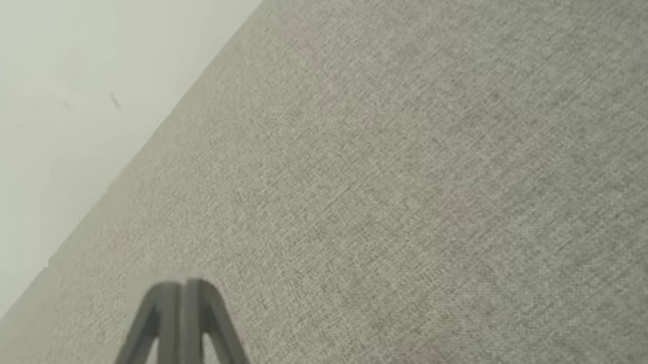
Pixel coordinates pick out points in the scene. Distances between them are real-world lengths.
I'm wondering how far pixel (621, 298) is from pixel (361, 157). 12.3 cm
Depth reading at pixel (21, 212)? 59.2 cm
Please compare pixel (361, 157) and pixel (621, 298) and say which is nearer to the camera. Pixel (621, 298)
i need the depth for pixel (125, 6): 55.8 cm
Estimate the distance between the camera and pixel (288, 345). 22.4 cm
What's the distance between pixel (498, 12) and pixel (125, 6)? 39.9 cm
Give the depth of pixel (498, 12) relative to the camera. 26.1 cm
